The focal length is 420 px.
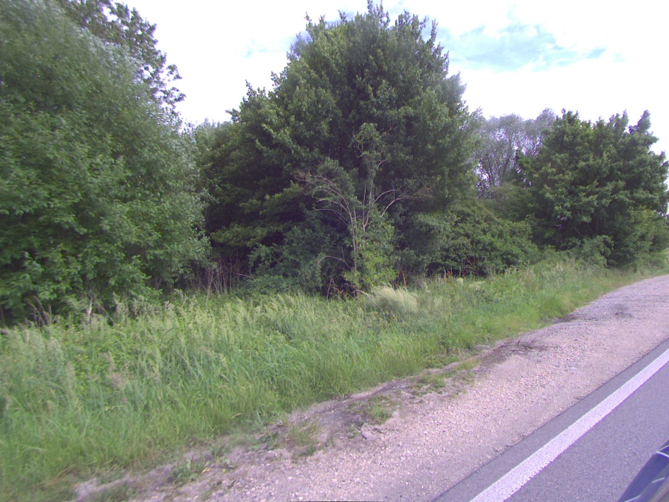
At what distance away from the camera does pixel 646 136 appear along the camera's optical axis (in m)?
23.6

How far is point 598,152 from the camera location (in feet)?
85.1

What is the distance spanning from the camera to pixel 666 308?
10609 millimetres

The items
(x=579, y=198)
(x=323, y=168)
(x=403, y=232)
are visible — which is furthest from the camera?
(x=579, y=198)

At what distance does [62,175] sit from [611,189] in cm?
2525

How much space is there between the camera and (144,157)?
8.11 meters

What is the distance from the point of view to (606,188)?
22.9 meters

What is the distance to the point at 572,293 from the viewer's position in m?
13.5

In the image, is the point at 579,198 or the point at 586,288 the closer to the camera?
the point at 586,288

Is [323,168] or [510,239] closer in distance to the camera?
[323,168]

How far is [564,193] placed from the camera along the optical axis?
2355 cm

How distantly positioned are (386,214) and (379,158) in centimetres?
169

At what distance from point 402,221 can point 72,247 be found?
8919mm

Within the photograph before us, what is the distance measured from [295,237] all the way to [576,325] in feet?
25.3

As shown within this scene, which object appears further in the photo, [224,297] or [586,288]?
[586,288]

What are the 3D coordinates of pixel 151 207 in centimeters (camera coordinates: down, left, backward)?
(-83, 364, -829)

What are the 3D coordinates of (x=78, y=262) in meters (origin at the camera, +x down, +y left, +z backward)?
(0.18, 4.34, -7.07)

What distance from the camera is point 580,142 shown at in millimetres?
25754

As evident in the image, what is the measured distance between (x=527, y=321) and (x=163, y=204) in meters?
8.38

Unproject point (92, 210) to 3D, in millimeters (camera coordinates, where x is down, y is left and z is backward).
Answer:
(-718, 4436, -7625)

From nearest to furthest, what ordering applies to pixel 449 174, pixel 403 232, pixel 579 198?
pixel 403 232, pixel 449 174, pixel 579 198

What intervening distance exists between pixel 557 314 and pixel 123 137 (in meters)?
11.6

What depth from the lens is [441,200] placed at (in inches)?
542
